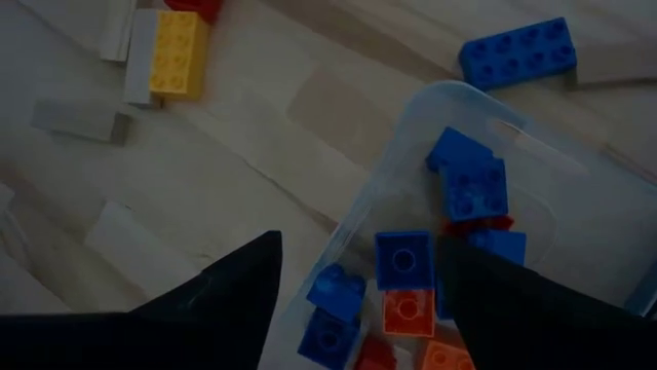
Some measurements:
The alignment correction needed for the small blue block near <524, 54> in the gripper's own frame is 115 mm to the right and 61 mm up.
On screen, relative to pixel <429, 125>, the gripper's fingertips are lower.
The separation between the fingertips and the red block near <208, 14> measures 240 mm.
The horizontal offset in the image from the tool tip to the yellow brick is 123 mm to the left.
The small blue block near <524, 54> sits 216 mm from the camera.
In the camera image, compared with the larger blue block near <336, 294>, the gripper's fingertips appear higher.
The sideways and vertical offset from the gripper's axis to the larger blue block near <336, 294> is 8 mm to the left and 79 mm down.
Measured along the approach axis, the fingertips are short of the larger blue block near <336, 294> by 75 mm.
